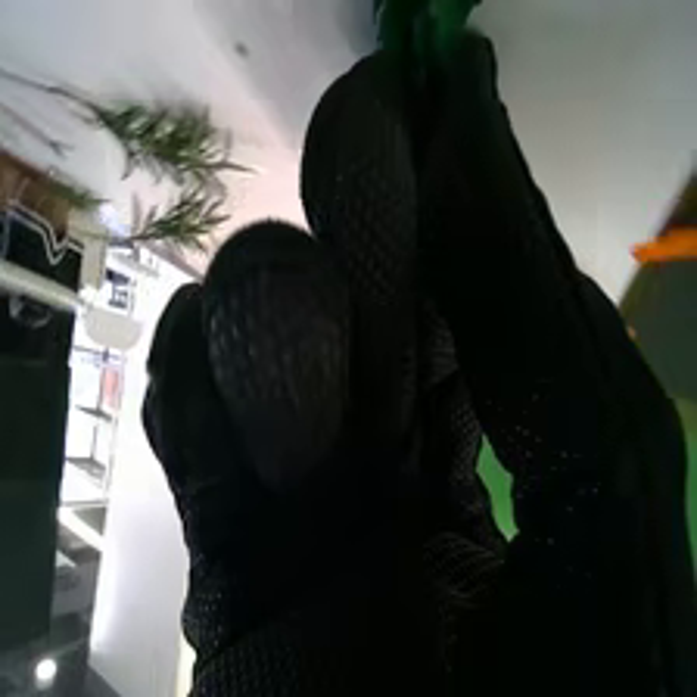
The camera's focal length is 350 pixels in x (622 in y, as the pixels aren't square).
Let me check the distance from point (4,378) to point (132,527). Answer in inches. 107.8
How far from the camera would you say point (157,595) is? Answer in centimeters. 287.9
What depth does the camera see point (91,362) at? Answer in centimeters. 422.8
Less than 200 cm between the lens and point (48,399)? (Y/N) Y
